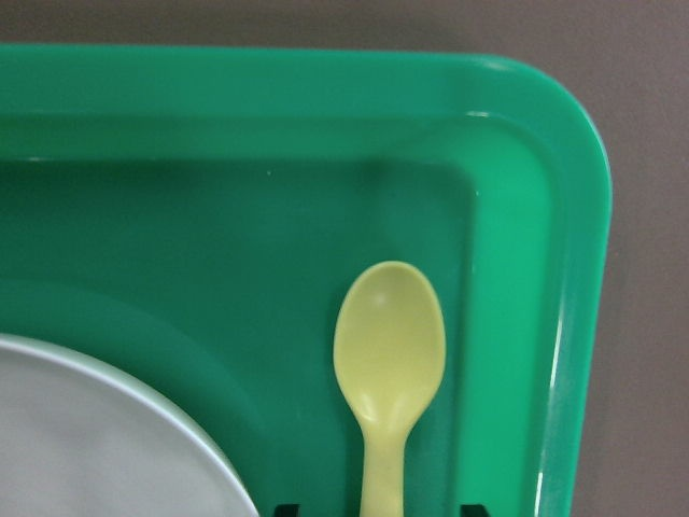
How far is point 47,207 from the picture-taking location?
0.455 feet

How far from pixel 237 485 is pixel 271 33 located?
0.126m

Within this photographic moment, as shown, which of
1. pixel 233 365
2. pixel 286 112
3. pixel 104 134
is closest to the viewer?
pixel 286 112

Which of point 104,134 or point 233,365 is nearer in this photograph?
point 104,134

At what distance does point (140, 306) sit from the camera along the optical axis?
14.8 cm

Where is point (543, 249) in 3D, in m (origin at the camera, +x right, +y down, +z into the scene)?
(0.057, -0.004, 0.145)

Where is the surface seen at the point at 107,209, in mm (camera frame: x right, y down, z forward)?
(-67, -15, 141)

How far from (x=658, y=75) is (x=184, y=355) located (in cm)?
16.6

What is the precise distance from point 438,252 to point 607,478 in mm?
109

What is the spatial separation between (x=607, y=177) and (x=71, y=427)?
0.541 feet

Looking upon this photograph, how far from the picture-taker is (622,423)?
0.176 meters

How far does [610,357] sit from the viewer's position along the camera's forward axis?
0.170m

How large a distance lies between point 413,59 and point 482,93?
0.018 meters

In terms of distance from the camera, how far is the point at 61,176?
0.137 meters

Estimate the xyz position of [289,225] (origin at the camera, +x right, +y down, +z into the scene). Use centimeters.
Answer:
(-1.6, -1.1, 14.7)

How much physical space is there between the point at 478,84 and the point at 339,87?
32 mm

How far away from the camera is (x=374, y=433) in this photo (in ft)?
0.462

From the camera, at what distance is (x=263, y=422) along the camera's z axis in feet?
0.528

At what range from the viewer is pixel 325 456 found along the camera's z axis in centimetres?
16.6

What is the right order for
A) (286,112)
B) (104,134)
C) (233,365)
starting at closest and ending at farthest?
(286,112) → (104,134) → (233,365)

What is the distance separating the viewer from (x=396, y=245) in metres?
0.151

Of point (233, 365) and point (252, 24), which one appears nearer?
point (252, 24)
